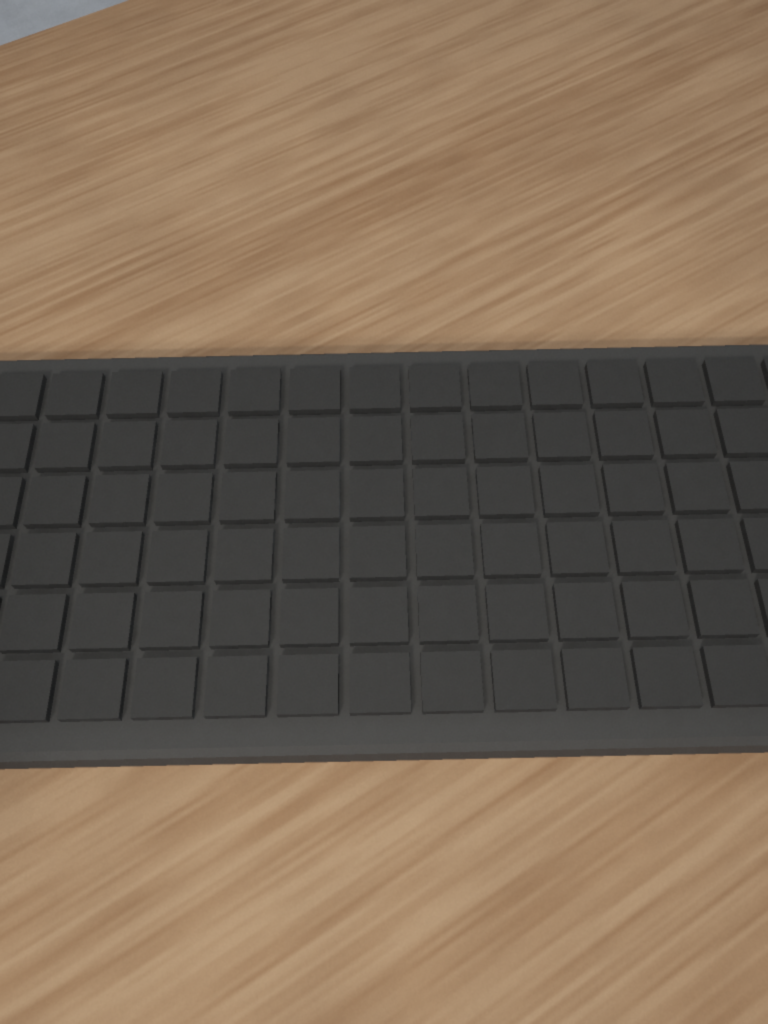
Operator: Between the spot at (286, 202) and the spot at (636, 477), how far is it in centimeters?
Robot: 17.6
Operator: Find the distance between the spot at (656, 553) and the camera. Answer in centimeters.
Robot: 23.7
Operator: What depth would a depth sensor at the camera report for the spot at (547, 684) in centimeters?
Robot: 22.0
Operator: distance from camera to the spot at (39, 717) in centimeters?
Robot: 21.7
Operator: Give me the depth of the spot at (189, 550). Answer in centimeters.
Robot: 23.9
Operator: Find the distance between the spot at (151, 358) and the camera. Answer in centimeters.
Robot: 27.4
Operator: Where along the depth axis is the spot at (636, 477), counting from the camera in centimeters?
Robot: 24.8
